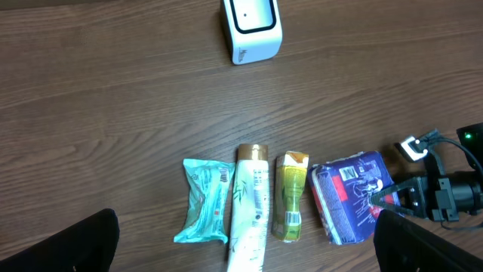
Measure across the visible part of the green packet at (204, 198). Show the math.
True size: about 12.1 cm
Opposite edges: (200, 241), (208, 160)
Apparent size = sqrt((208 - 200)^2 + (241 - 160)^2) = 81 px
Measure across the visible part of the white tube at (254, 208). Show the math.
True size: about 5.5 cm
Opposite edges: (232, 207), (269, 209)
Apparent size = sqrt((269 - 232)^2 + (209 - 207)^2) = 37 px
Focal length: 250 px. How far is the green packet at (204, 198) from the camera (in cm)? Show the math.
Distance = focal length * true size / apparent size = 250 * 12.1 / 81 = 37.3 cm
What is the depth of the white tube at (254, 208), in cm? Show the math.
Distance = focal length * true size / apparent size = 250 * 5.5 / 37 = 37.2 cm
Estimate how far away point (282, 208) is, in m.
0.373
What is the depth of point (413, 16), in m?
0.545
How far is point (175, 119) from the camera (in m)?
0.421
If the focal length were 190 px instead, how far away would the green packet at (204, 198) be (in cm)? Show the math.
Distance = focal length * true size / apparent size = 190 * 12.1 / 81 = 28.4 cm
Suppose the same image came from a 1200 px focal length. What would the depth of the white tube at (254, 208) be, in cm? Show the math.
Distance = focal length * true size / apparent size = 1200 * 5.5 / 37 = 178.4 cm
